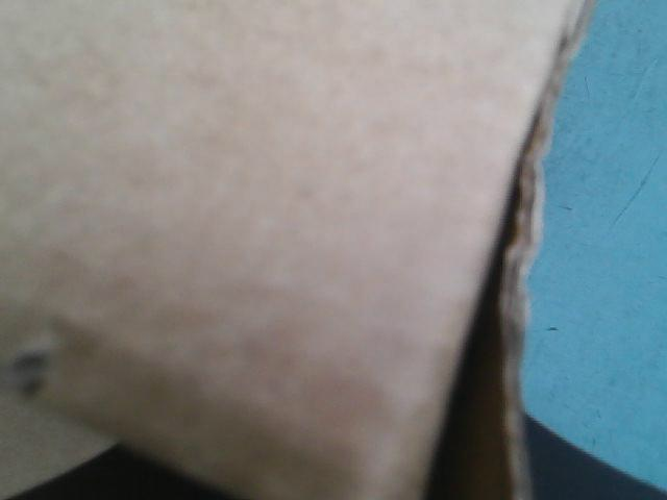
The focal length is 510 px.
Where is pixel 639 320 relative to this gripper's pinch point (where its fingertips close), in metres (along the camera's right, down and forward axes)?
(0.129, 0.008, 0.099)

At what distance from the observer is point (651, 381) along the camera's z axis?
0.214m

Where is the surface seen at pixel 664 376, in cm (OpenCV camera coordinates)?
(13.7, 6.2, 21.4)

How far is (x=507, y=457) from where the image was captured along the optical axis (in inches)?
2.77

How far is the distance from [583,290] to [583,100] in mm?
94

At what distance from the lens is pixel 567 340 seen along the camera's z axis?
221mm

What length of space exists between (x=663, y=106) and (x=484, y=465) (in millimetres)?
245

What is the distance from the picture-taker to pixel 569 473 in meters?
0.066

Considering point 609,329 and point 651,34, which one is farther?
point 651,34

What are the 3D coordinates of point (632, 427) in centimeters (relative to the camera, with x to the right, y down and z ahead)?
(12.1, 8.1, 20.9)

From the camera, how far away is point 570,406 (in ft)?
0.698

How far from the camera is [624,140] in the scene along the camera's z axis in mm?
246

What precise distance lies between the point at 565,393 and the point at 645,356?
0.038 metres

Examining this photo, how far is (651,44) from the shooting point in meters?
0.259

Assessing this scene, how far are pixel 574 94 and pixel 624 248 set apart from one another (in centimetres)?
7.9

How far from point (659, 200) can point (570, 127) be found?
0.051 meters

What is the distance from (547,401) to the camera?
0.214m

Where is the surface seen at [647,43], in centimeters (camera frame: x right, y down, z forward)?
(15.8, -9.1, 26.0)

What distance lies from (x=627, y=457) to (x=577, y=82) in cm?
17.0

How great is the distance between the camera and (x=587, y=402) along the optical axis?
0.213 meters

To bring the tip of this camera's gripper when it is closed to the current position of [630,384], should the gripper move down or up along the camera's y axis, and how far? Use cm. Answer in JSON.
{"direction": "down", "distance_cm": 3.3}

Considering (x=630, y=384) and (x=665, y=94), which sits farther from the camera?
(x=665, y=94)

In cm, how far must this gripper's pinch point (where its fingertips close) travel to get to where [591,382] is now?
14.5

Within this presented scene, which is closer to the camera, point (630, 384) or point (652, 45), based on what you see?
point (630, 384)
